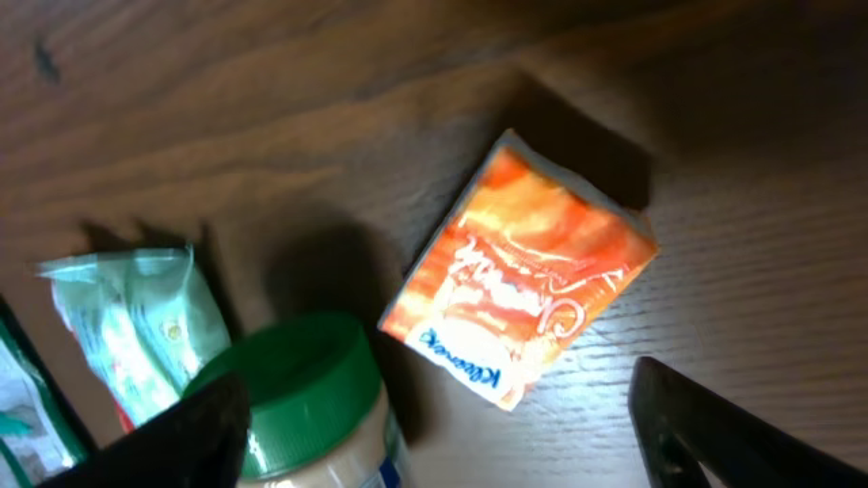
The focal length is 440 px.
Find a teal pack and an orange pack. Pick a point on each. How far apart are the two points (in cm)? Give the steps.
Teal pack: at (129, 326), depth ~ 18.7 cm
Orange pack: at (522, 283), depth ~ 12.4 cm
Gap across the image ~ 15.7 cm
Depth gap = 18.7 - 12.4 = 6.3 cm
Distance = sqrt(gap across the image**2 + depth gap**2) = sqrt(15.7**2 + 6.3**2) = 16.9 cm
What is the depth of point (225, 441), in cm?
8.6
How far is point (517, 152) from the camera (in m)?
0.12
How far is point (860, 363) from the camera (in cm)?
13.3
